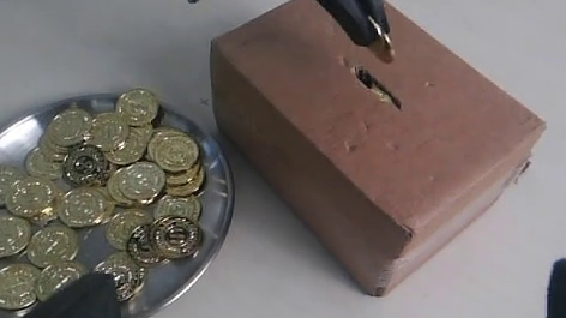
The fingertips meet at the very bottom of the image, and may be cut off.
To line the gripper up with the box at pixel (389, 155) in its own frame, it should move 1.6 in to the right and 2.3 in down.
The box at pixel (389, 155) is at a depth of 14.3 in.
